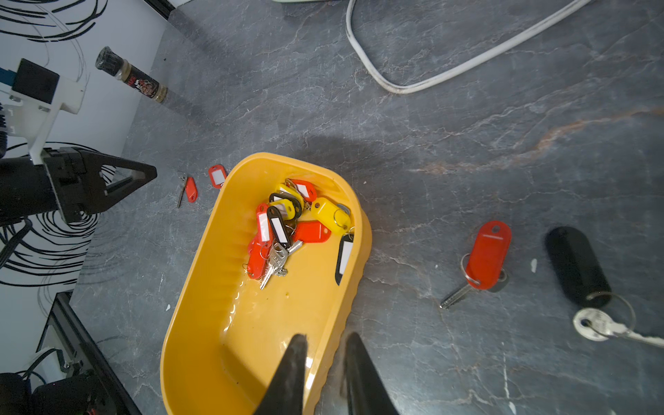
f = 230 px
The round-headed black-tagged key at (577, 268) — left of the gripper or not? nope
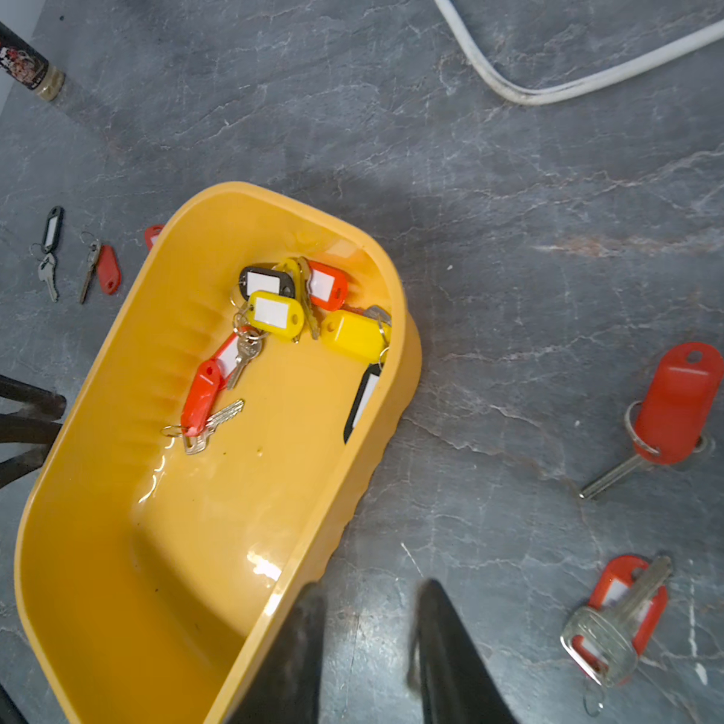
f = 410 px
The black-tagged key at (256, 280) — left of the gripper or not? yep
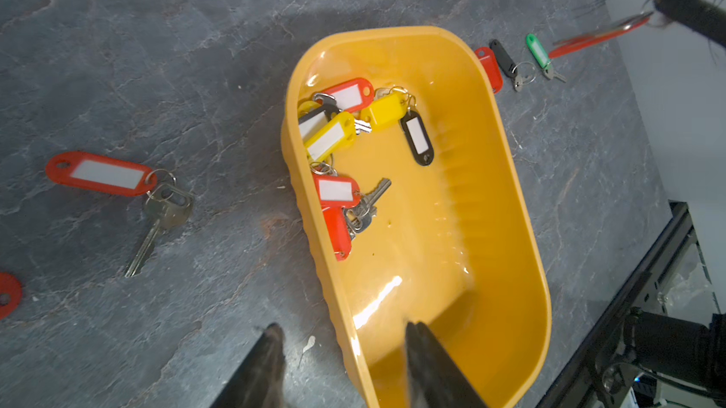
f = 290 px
The red tag at (79, 170) — left of the gripper or not? yep
